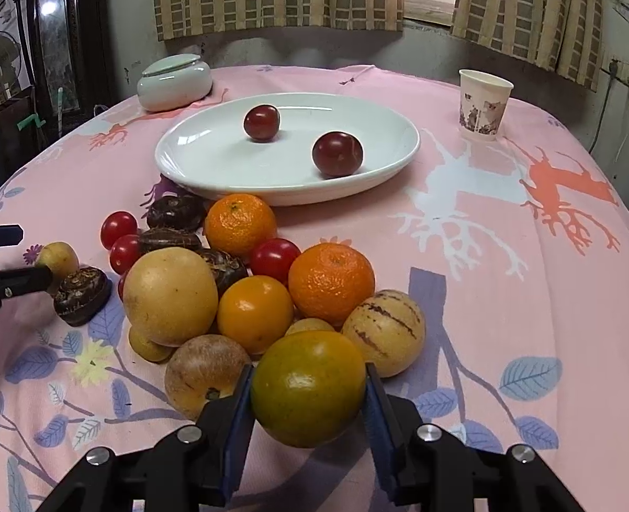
The real-world distance between the striped yellow melon fruit seen at [384, 332] and the green-orange citrus fruit seen at [309, 388] is approximately 4.9 centimetres.
The real-world distance between the white oval plate seen at [232, 159] and the pink tablecloth seen at [525, 316] is approximately 28.5 centimetres.
The real-world distance between the spot at [325, 409] and the brown round fruit seen at [206, 383] is approximately 5.4 centimetres.
The real-world distance between the spot at [400, 36] and the spot at [80, 184] is approximately 98.6 centimetres.
The real-world distance between the spot at [384, 379] and the spot at [176, 87] is approximately 53.3 centimetres.
The real-world distance between the spot at [529, 87] and the spot at [569, 230] is approximately 90.1 centimetres.
The white oval plate seen at [232, 159] lies at roughly 30.5 centimetres from the camera.
